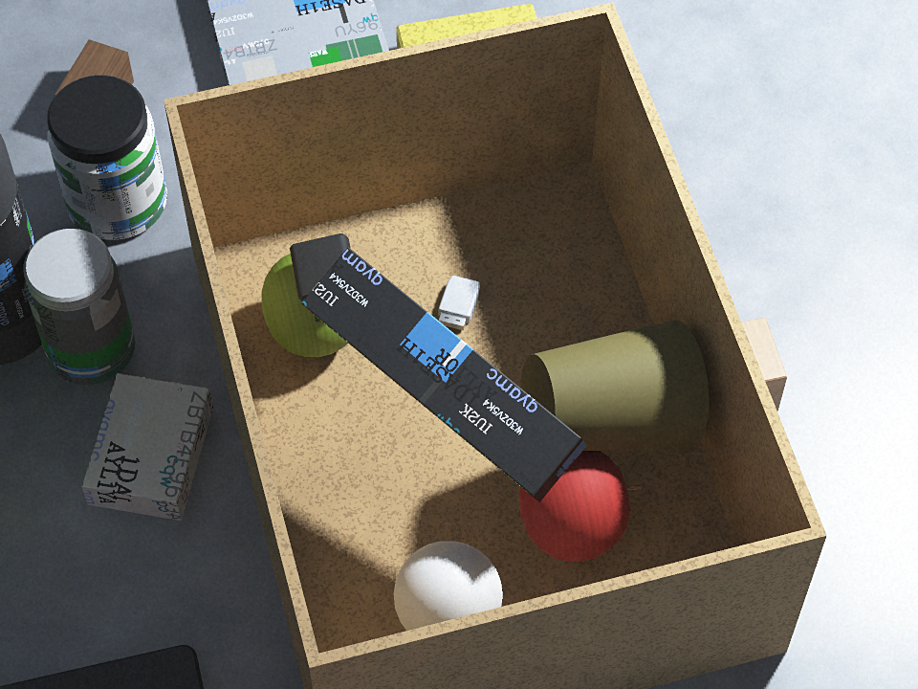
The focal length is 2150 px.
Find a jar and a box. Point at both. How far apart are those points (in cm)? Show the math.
Jar: at (78, 306), depth ≈ 136.9 cm
Box: at (148, 447), depth ≈ 140.0 cm
Gap in the image plane ≈ 10.0 cm
Depth gap = 140.0 - 136.9 = 3.1 cm
Distance = √(gap in the image plane² + depth gap²) = √(10.0² + 3.1²) = 10.5 cm
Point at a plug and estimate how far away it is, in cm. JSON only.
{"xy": [458, 302], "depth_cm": 147.3}
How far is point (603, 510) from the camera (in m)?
1.333
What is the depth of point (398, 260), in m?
1.503
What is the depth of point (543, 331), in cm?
147.4
